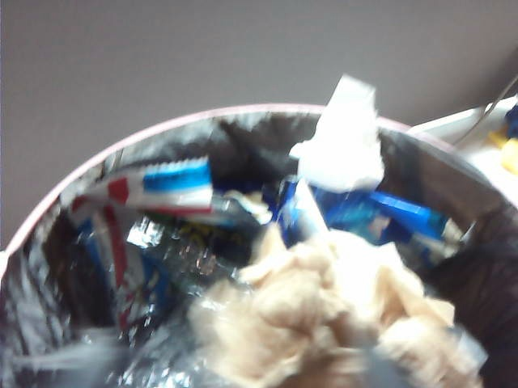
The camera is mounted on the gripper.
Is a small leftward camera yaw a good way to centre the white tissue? No.
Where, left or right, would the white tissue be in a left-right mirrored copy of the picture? Left.
